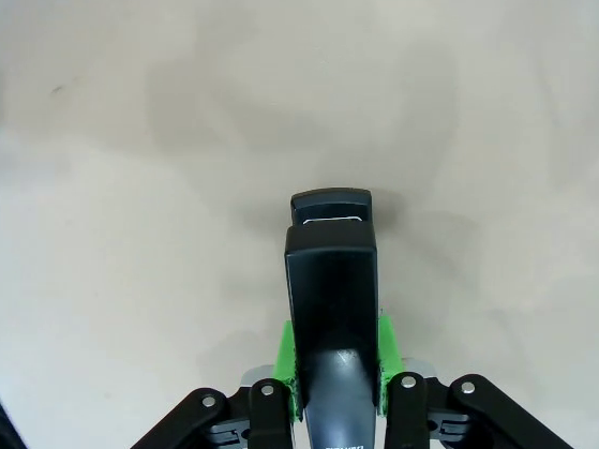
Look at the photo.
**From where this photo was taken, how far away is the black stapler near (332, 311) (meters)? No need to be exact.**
0.12 meters

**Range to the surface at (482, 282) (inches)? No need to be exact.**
7 inches

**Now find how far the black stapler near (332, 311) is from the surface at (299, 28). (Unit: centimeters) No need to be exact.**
12 centimeters

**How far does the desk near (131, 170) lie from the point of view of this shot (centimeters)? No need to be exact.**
18 centimeters

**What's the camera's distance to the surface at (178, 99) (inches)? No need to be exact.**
7 inches

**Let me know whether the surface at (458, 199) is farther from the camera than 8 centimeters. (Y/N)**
Y

